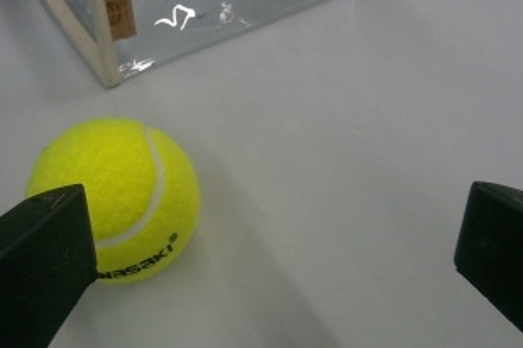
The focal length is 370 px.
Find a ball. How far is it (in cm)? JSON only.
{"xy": [117, 198], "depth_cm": 12.7}
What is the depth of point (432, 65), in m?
0.248
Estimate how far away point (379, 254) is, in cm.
17.7
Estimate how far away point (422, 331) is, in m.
0.158
